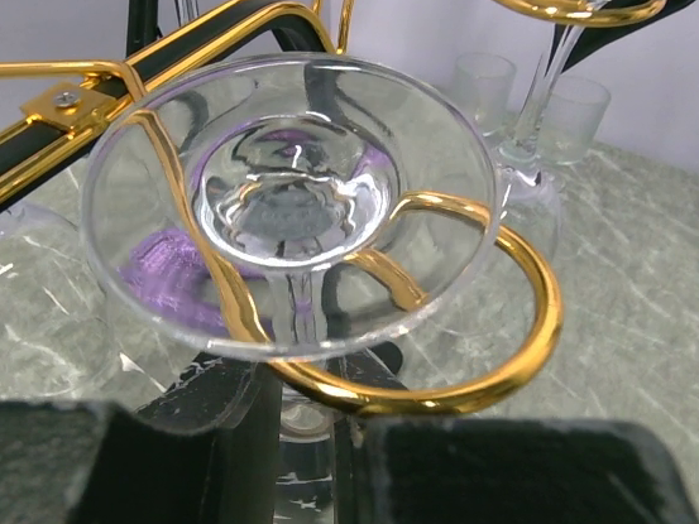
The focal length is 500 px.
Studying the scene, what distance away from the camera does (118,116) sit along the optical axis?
0.430 ft

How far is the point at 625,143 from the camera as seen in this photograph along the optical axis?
2.244 ft

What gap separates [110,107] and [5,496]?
0.12 meters

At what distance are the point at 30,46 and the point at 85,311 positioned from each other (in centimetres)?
29.5

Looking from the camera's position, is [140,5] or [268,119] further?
[140,5]

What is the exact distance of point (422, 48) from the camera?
0.78 metres

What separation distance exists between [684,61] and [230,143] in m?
0.67

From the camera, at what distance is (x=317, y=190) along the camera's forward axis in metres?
0.13

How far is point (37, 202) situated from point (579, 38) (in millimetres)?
526

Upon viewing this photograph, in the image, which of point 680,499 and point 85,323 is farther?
point 85,323

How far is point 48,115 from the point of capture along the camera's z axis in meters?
0.12

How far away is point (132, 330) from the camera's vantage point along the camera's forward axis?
1.337 ft

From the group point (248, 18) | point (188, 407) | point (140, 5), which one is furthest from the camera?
point (140, 5)

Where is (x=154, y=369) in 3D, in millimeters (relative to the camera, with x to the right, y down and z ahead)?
(-153, 84, 381)

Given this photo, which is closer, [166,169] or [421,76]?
[166,169]

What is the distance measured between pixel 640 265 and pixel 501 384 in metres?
0.50

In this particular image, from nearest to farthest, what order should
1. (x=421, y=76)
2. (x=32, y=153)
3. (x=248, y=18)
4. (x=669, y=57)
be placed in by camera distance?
(x=32, y=153) → (x=248, y=18) → (x=669, y=57) → (x=421, y=76)

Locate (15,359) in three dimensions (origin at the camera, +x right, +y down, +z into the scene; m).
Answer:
(-0.265, 0.077, 0.379)

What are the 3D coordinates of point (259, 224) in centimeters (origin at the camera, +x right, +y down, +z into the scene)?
(-2.2, -0.9, 12.0)

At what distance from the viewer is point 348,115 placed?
0.14 meters

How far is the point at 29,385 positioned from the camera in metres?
0.36

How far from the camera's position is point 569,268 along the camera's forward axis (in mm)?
491

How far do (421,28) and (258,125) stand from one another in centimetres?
71.9
